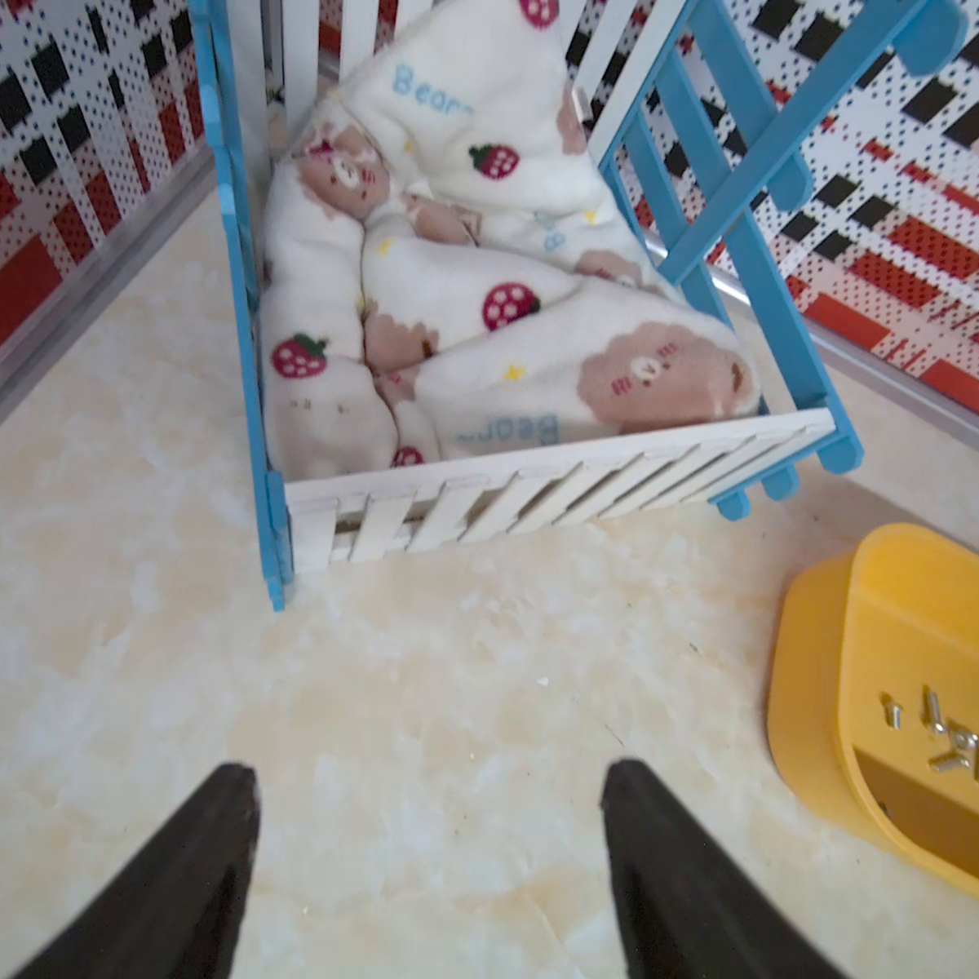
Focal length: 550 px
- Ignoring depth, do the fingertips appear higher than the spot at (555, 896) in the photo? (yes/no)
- yes
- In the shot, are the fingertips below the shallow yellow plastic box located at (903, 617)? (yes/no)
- yes
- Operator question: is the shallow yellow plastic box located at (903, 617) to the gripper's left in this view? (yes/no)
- no
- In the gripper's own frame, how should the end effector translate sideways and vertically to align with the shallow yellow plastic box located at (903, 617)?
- 31.3 centimetres to the right; 14.8 centimetres down
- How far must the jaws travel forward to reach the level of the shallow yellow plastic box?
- about 22.1 centimetres
